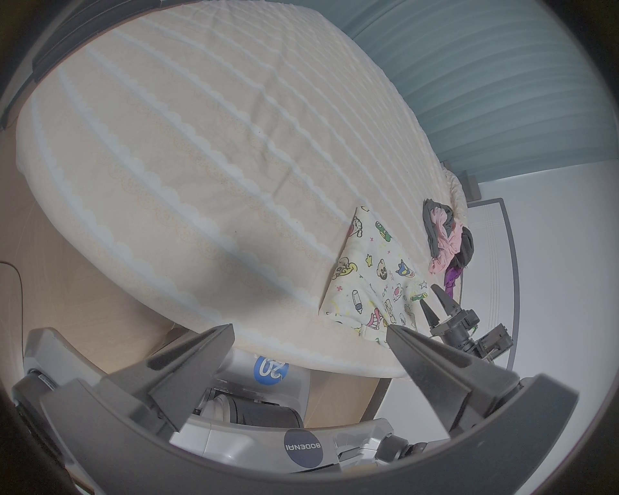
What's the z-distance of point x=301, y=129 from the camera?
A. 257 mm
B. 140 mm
A
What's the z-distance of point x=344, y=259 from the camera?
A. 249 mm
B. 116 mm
A
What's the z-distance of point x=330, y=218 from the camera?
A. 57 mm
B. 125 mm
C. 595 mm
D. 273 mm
D
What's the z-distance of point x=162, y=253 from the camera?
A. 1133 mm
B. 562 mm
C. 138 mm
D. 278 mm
C
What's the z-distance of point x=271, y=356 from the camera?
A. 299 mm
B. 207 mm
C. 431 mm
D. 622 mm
B
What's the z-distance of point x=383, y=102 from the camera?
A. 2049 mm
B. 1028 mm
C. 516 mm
C
